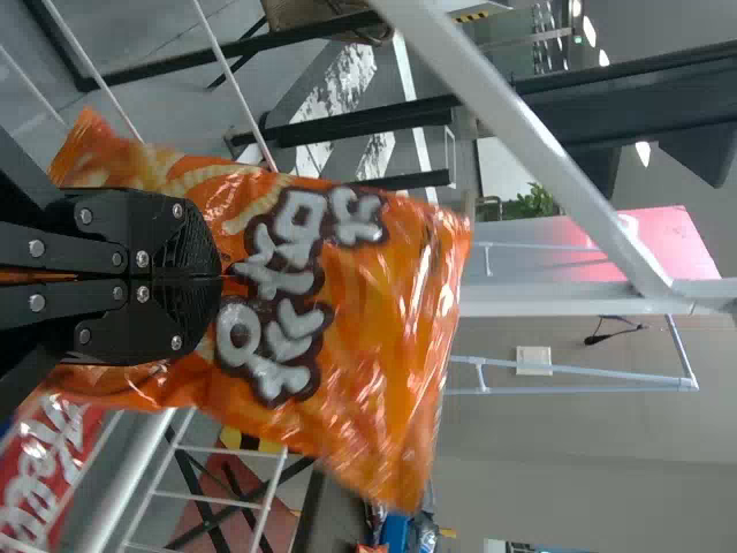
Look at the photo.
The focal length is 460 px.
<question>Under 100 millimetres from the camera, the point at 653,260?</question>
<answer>no</answer>
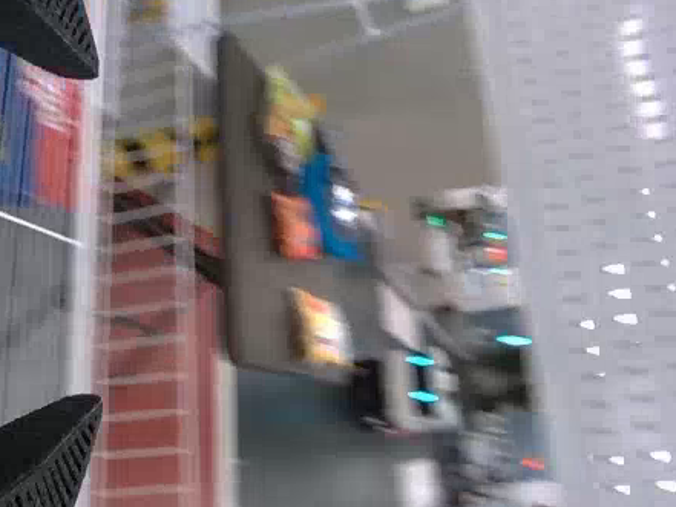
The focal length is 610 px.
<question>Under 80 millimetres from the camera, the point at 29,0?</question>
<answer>no</answer>
